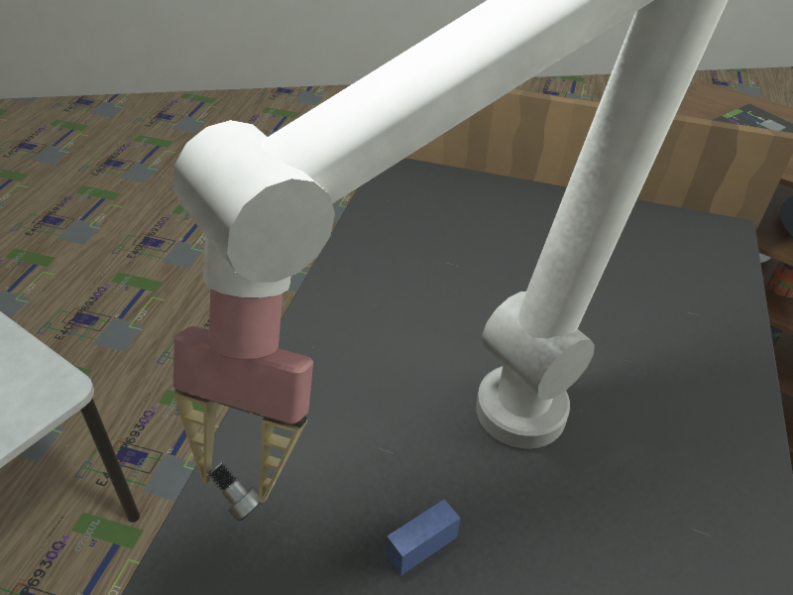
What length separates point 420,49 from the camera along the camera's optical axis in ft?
1.826

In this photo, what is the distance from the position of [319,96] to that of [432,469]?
2575mm

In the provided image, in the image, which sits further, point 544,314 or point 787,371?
point 787,371

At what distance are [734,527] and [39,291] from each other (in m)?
2.041

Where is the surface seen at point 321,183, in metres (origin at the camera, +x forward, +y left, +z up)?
(0.548, 0.058, 0.088)

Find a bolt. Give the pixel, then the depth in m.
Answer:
(235, 492), 0.660 m

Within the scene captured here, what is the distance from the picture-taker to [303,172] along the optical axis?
540 mm

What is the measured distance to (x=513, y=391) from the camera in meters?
0.892

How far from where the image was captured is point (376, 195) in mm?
1329

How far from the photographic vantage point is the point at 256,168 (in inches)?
20.65

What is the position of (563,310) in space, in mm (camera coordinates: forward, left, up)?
(799, -188, -15)

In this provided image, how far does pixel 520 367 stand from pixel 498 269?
1.217ft

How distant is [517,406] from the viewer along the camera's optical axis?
903 mm

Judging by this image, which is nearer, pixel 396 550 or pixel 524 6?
pixel 524 6

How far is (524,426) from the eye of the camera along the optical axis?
2.964ft

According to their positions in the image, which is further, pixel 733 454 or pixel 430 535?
pixel 733 454

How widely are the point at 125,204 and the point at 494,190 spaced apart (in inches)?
65.23

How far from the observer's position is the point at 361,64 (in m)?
3.220
